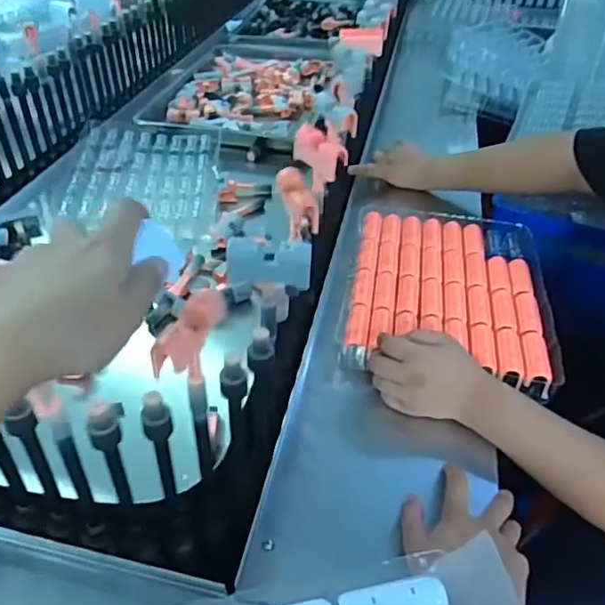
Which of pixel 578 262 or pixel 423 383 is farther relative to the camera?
pixel 578 262

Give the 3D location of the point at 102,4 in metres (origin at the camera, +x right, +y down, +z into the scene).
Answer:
(-0.464, -0.693, 1.304)

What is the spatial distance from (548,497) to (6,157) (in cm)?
103.5

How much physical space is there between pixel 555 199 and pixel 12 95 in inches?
42.11

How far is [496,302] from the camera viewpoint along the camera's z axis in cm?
81.5

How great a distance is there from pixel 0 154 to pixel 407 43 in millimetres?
1550

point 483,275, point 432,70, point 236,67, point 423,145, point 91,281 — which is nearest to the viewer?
point 91,281

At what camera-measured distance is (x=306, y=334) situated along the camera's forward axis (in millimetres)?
753

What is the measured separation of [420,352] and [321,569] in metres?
0.260

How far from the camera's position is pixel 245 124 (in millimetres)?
1294

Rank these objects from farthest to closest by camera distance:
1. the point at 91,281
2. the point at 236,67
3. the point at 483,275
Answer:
the point at 236,67, the point at 483,275, the point at 91,281

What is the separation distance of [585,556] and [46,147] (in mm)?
1148

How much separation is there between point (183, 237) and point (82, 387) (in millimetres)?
327

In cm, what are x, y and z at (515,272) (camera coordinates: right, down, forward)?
(31.8, -4.5, 86.7)

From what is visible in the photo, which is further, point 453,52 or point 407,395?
point 453,52

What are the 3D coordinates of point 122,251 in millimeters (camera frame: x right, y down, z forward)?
(-105, -30, 328)

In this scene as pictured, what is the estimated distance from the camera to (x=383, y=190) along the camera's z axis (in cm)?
117.6

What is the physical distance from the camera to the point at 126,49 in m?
1.438

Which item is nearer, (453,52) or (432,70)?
(453,52)

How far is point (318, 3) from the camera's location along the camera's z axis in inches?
89.34

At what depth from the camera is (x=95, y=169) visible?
106.4 cm

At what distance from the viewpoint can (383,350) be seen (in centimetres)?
68.7

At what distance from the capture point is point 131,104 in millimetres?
1400
